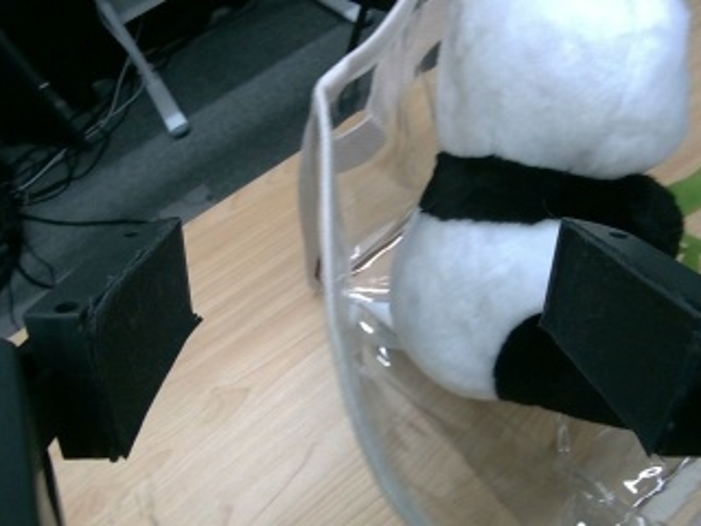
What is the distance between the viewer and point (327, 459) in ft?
0.988

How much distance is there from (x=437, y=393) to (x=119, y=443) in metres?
0.259

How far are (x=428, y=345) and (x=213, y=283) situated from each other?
0.235 metres

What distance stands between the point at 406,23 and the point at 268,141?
1.347 m

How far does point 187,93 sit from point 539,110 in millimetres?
1788

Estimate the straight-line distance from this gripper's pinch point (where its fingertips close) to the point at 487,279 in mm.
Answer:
102

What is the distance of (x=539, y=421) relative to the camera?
286mm

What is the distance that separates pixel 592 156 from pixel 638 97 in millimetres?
25

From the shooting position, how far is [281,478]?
0.300m

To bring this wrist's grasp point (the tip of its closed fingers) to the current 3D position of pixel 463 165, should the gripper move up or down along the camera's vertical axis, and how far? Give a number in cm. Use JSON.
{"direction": "up", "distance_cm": 4.0}

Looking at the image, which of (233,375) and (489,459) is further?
(233,375)

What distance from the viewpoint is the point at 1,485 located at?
0.154ft

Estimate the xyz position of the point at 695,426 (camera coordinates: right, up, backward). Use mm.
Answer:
(52, -25, -73)

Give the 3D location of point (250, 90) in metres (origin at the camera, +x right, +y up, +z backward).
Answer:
(-0.350, 0.604, -1.659)

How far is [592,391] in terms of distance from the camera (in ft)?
0.613

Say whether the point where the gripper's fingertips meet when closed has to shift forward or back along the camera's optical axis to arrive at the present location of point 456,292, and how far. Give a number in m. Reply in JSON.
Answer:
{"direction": "forward", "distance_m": 0.096}

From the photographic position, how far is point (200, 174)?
1472 mm

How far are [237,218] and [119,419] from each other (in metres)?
0.373

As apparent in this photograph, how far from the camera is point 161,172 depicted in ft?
4.994

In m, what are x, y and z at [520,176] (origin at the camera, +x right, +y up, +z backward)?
(0.070, 0.036, -0.197)

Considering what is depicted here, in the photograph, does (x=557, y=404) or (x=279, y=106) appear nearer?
(x=557, y=404)

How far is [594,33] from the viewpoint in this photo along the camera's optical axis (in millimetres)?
167

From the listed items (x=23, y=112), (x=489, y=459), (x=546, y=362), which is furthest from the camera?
(x=23, y=112)

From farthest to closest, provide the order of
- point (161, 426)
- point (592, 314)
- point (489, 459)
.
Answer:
1. point (161, 426)
2. point (489, 459)
3. point (592, 314)

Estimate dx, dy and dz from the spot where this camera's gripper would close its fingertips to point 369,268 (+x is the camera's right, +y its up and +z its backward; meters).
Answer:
(0.012, -0.009, -0.262)

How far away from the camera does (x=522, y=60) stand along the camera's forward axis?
18.2cm

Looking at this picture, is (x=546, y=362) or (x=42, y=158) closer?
(x=546, y=362)
